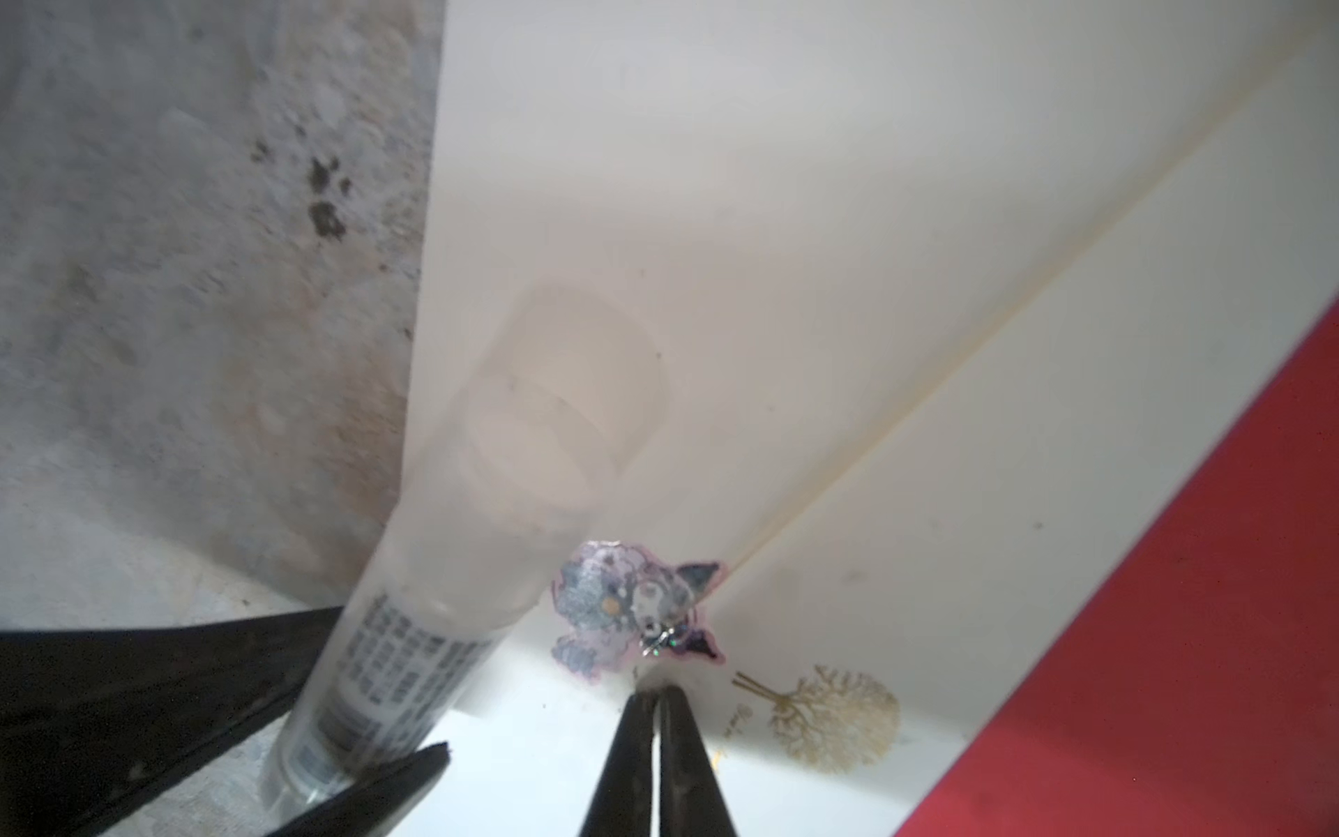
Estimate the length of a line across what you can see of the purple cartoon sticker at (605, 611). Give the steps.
Real size ≈ 2.8 cm
Edges: (555, 610), (697, 613)
Size in the image = sqrt((697 - 555)^2 + (613 - 610)^2) = 142 px
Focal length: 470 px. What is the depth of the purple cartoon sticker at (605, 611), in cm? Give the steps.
Distance = focal length * real size / size in the image = 470 * 2.8 / 142 = 9.3 cm
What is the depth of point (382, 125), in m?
0.070
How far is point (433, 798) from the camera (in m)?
0.122
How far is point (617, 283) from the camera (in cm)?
7.0
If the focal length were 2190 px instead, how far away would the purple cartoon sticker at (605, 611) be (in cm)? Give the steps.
Distance = focal length * real size / size in the image = 2190 * 2.8 / 142 = 43.2 cm
